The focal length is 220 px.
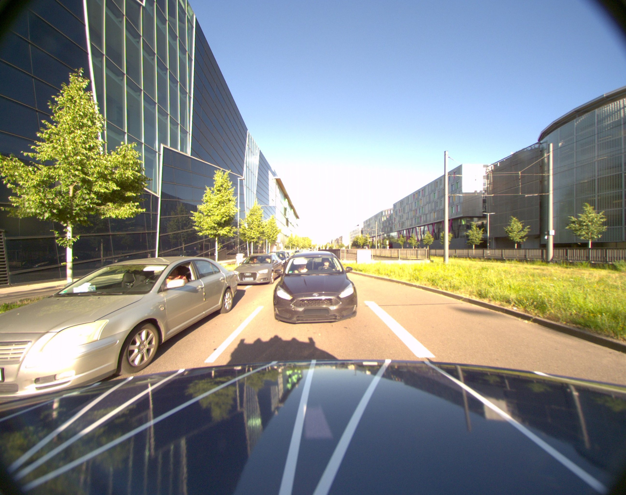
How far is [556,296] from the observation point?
20.5ft

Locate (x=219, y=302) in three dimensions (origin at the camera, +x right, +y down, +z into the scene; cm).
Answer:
(-219, 121, 510)

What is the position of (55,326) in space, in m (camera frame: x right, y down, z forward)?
(-2.92, 0.87, 2.48)

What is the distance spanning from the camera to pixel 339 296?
4312 millimetres

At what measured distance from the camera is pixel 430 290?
7.95 metres

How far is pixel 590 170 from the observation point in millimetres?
35704

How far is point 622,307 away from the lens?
4.87 metres

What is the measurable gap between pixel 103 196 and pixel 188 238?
1461cm

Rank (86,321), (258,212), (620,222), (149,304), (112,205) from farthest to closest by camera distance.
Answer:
1. (620,222)
2. (258,212)
3. (112,205)
4. (149,304)
5. (86,321)

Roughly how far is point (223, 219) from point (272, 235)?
20741 millimetres

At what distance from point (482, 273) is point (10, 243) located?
21.4m

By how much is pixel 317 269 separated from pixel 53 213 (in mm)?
7642

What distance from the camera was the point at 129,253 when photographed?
14029 mm

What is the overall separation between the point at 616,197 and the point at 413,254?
37435 millimetres

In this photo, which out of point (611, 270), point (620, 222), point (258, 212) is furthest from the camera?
point (620, 222)

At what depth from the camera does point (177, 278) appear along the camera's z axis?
4392 millimetres

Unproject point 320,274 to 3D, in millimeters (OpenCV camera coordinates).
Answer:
(190, 710, 6407)

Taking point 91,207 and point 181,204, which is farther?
point 181,204

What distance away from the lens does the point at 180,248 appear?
19.2 m

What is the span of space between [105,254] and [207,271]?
38.8ft

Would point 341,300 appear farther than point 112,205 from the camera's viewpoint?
No

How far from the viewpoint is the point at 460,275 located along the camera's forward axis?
1043 centimetres

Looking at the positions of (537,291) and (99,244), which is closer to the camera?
(537,291)
